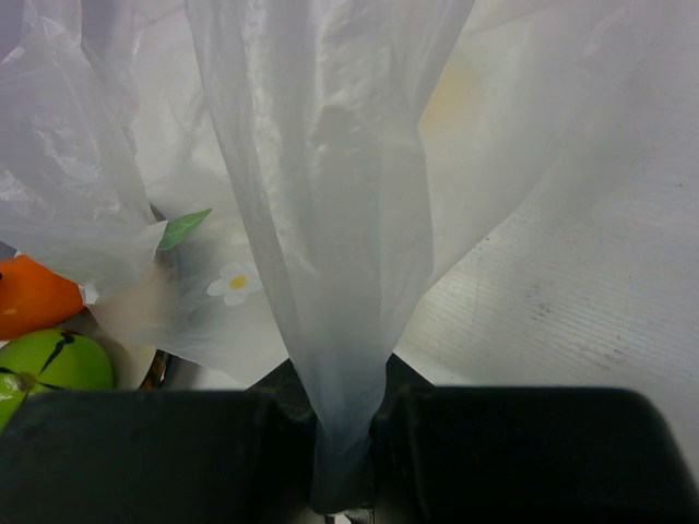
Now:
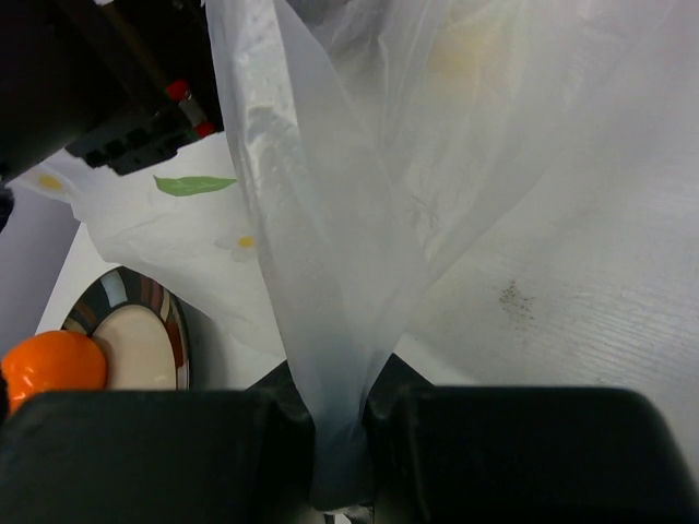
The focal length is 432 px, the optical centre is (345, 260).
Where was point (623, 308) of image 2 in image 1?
[558, 230]
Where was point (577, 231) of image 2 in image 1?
[528, 171]
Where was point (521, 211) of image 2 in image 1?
[485, 153]
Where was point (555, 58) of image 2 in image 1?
[522, 28]
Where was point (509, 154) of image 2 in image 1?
[478, 106]
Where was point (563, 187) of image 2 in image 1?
[520, 134]
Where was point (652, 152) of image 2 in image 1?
[591, 109]
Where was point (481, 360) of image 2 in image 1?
[443, 274]
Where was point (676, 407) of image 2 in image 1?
[591, 304]
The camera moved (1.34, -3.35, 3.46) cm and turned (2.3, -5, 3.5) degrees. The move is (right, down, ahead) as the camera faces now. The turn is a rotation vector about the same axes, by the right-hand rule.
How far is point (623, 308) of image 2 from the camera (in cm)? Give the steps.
Same point in image 1: (558, 230)
Lens distortion: small
With the camera's turn undone = (558, 230) rotated by (-2.3, 5, -3.5) degrees = (605, 232)
Disparity in y = 232 - 308 = -76 px
Pixels from centre = 232 - 260 = -28 px
Depth = (focal length * move down - pixels from centre * move ahead) / disparity = (432 * (-3.35) - (-28) * 3.46) / (-76) = (-1447.2 - (-96.88)) / (-76) = -1350.32 / (-76) = 17.8 cm
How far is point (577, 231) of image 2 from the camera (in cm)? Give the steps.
Same point in image 1: (528, 171)
Lens distortion: small
With the camera's turn undone = (528, 171) rotated by (-2.3, 5, -3.5) degrees = (567, 173)
Disparity in y = 173 - 231 = -58 px
Pixels from centre = 173 - 260 = -87 px
Depth = (focal length * move down - pixels from centre * move ahead) / disparity = (432 * (-3.35) - (-87) * 3.46) / (-58) = (-1447.2 - (-301.02)) / (-58) = -1146.18 / (-58) = 19.8 cm
